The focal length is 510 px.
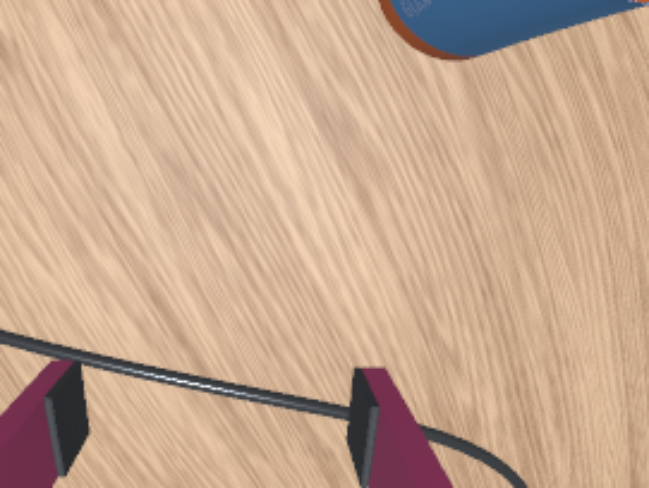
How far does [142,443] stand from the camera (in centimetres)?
22.5

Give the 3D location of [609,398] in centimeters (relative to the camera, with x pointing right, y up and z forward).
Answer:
(17.2, -8.5, 25.9)

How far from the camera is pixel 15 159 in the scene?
19.2 centimetres

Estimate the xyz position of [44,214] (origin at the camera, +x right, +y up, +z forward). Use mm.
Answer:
(-122, 16, 198)

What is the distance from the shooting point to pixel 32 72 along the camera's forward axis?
18.6 centimetres

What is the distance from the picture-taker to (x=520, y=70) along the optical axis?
215 millimetres

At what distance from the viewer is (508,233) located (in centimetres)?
22.9

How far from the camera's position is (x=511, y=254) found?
231 mm

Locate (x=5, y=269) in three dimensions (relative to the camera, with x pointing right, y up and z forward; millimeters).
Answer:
(-145, -9, 200)

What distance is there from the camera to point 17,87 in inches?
7.31

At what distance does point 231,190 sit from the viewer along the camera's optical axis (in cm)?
20.8

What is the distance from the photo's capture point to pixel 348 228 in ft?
0.716
